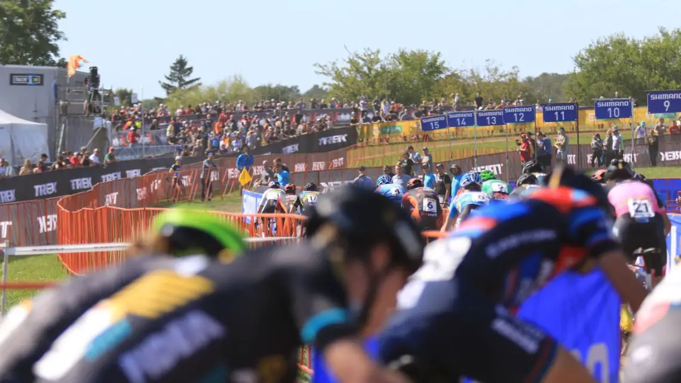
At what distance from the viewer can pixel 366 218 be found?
9.16 ft

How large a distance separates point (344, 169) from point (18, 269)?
581 inches

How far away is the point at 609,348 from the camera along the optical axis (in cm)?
529

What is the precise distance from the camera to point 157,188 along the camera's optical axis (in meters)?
32.5

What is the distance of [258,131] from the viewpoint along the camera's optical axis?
4762 cm

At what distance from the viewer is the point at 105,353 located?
8.18ft

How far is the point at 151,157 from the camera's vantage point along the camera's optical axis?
128 feet

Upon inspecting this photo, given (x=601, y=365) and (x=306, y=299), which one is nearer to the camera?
(x=306, y=299)

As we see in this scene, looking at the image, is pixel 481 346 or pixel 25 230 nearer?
pixel 481 346

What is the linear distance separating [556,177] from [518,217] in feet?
4.10

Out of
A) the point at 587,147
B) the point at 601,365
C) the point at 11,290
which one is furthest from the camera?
the point at 587,147

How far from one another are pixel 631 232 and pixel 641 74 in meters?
73.7

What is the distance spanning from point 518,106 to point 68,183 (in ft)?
57.8

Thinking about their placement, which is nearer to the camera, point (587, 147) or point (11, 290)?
point (11, 290)

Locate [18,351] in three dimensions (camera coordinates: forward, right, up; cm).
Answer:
(273, -98, -49)

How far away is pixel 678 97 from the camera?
28.9 metres

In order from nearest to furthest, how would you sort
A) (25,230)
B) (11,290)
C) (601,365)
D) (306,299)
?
1. (306,299)
2. (601,365)
3. (11,290)
4. (25,230)

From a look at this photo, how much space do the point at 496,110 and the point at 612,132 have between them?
15.0 feet

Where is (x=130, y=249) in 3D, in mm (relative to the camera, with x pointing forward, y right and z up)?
(3465, -815, -225)

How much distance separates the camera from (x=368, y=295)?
2.83 m

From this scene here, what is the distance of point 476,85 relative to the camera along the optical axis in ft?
255

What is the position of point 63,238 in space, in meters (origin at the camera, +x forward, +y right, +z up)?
(19.36, -6.02, -1.01)

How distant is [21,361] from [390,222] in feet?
3.97
